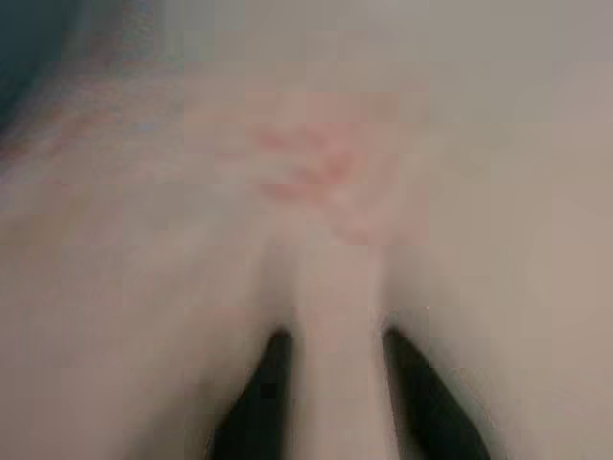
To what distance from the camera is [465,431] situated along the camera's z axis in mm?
70

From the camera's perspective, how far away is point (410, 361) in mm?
84

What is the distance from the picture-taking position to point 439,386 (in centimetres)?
7.6
